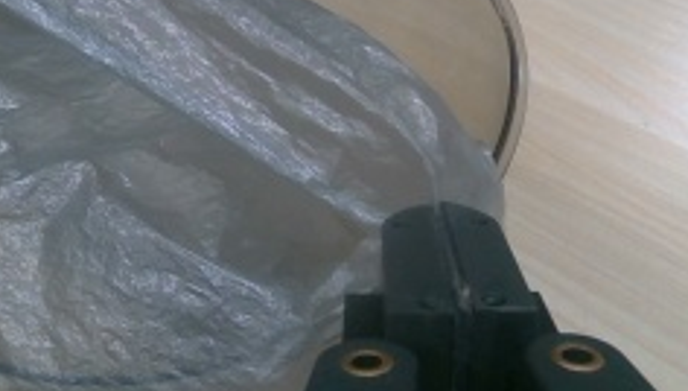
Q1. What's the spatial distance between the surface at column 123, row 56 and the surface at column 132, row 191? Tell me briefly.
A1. About 32mm.

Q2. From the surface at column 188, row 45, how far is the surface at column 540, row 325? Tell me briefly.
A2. ~108mm

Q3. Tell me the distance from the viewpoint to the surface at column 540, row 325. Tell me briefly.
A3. Somewhere near 79mm.

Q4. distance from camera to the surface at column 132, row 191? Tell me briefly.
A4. It's 149mm away.

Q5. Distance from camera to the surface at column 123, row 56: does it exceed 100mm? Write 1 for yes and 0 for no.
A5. 1

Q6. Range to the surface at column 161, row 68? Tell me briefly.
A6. It's 150mm away.

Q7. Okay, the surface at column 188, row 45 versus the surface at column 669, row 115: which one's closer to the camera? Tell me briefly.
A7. The nearer one is the surface at column 188, row 45.

